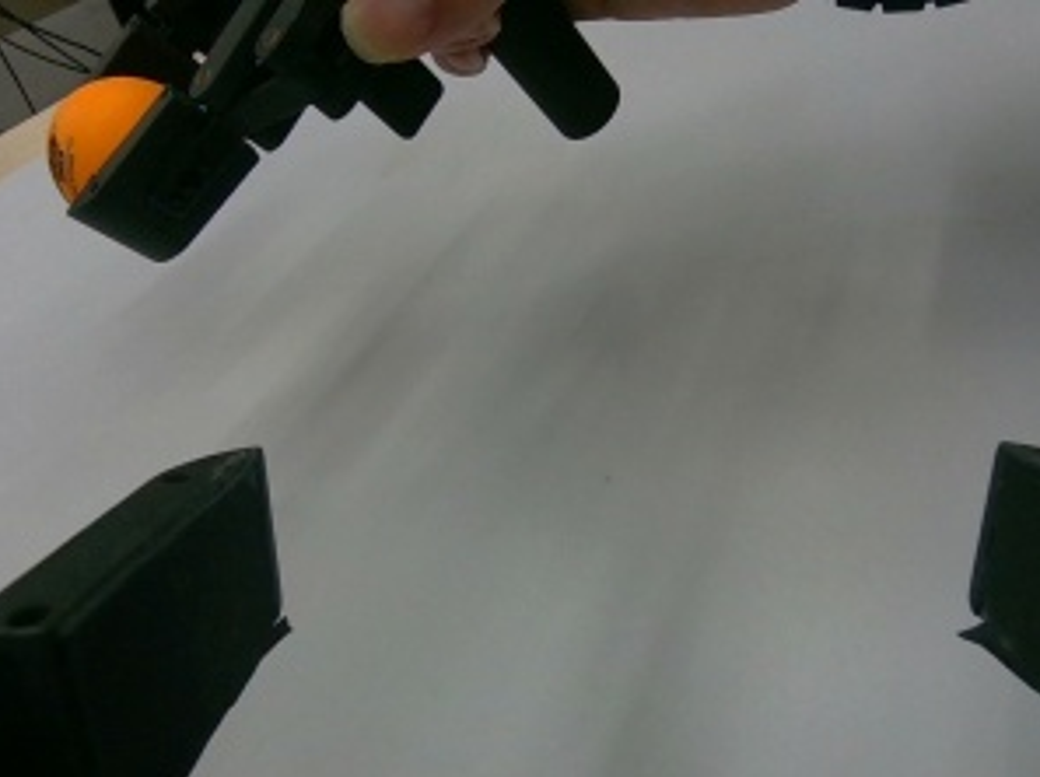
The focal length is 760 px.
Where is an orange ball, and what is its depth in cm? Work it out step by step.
Position in the image: (96, 113)
Edges: (52, 170), (127, 78)
Size in pixels = √((127 - 52)² + (170 - 78)²) = 119 px
True size ≈ 2.9 cm
Distance = focal length · true size / size in pixels = 760 · 2.9 / 119 = 18.5 cm
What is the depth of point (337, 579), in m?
0.22
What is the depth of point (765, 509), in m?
0.22
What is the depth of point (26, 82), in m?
1.55
